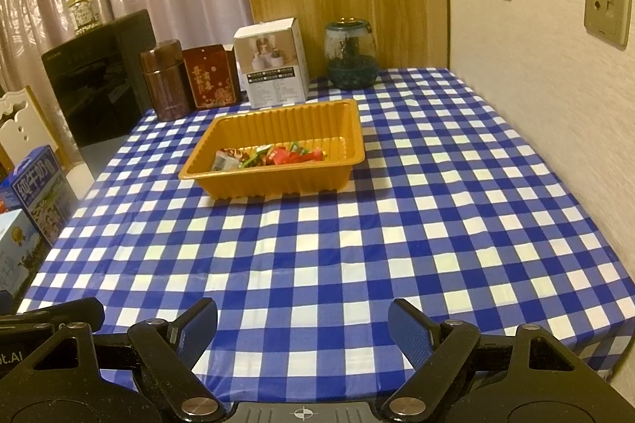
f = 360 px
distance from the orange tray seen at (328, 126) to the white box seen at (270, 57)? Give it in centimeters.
24.2 centimeters.
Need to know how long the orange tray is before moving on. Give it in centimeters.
27.5 centimeters.
